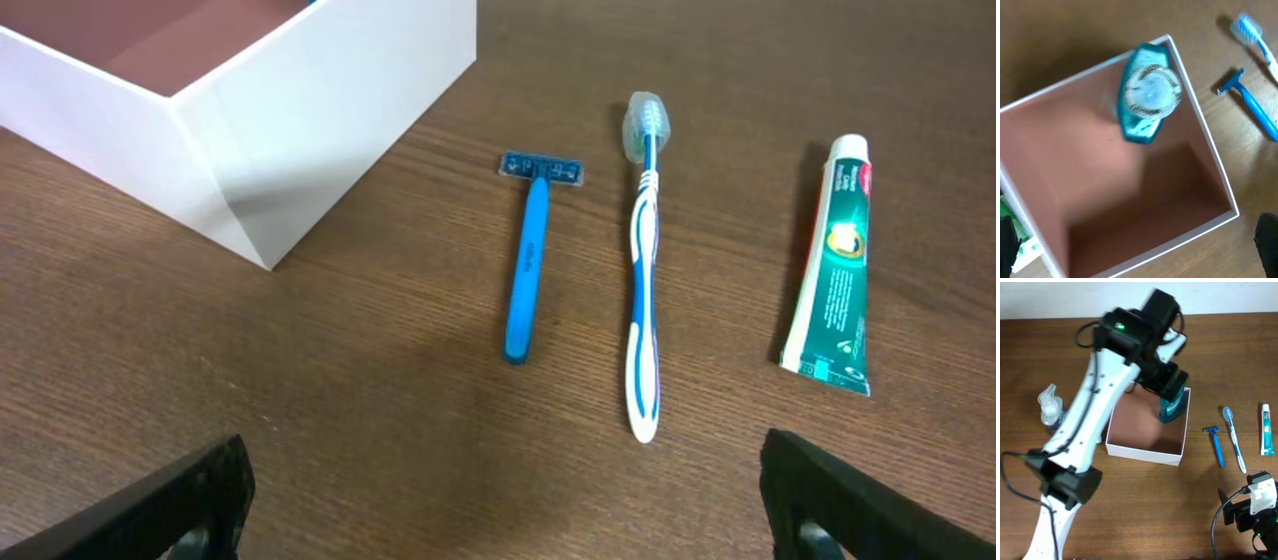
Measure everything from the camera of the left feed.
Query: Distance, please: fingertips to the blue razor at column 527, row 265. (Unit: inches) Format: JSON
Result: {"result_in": 5.2}
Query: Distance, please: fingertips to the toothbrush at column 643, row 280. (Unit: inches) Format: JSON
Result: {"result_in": 5.8}
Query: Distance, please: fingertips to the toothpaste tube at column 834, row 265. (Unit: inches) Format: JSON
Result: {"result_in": 8.0}
